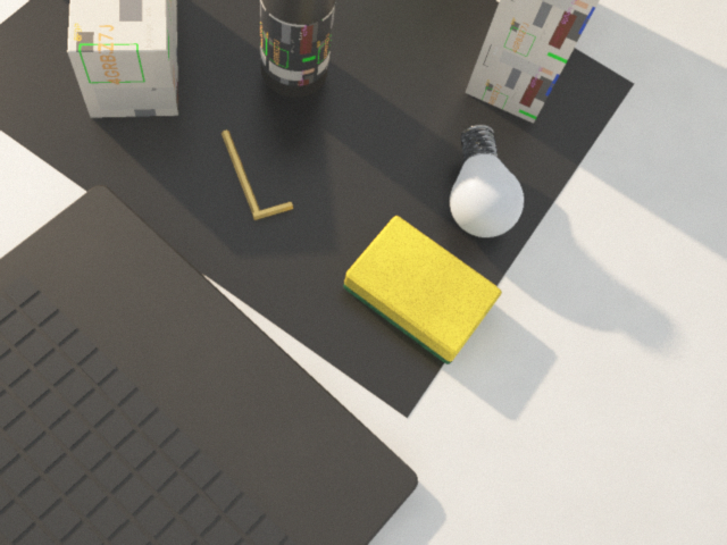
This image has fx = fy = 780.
Tell me the distance from the camera to the spot at (548,74).
1: 58.3 cm 2: 114.3 cm 3: 15.2 cm 4: 29.7 cm
1
Is the spot at (249,202) in excess of 100 cm from the lens?
1: Yes 2: No
2
Say which is nearer to the lens: the bulb at (484,187) or the spot at (440,43).
1: the spot at (440,43) 2: the bulb at (484,187)
2
Depth estimate for the hex key at (247,185), please.
1: 116.9 cm 2: 28.5 cm 3: 14.1 cm 4: 57.7 cm
4
